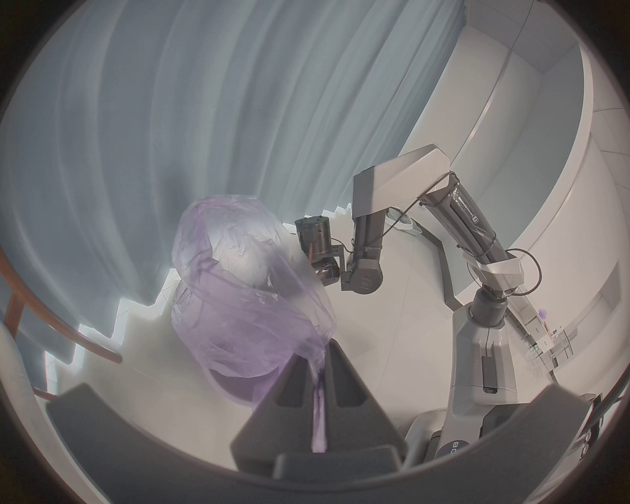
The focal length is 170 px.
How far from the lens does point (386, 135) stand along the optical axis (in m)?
1.012

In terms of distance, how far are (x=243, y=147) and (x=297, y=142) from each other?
20.5 cm

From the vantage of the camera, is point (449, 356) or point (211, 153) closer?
point (211, 153)

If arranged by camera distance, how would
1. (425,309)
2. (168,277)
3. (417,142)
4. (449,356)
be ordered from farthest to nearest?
(417,142) → (425,309) → (449,356) → (168,277)

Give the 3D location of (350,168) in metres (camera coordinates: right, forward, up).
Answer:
(0.216, 0.960, 0.512)

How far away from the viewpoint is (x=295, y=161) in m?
0.593

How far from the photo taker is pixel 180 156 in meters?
0.282

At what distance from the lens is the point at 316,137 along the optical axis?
57.0 centimetres

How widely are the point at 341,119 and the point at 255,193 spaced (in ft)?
1.532

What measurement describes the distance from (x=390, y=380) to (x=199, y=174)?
911mm

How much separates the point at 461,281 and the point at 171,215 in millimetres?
1613

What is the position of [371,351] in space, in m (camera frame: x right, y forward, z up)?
(0.221, 0.587, -0.384)

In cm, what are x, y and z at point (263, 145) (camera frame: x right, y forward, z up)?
(-14.3, 41.8, 30.1)

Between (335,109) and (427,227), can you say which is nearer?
(335,109)

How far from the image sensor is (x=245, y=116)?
0.350 metres

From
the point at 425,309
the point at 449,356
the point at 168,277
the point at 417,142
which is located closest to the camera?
the point at 168,277

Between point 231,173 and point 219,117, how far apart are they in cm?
17.1

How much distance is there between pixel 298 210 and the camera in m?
0.860

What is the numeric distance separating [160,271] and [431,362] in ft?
3.796

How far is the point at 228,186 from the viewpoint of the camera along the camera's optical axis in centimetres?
48.3

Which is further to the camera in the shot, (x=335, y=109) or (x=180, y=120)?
(x=335, y=109)

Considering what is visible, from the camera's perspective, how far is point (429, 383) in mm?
544

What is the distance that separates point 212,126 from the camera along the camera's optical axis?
0.994ft
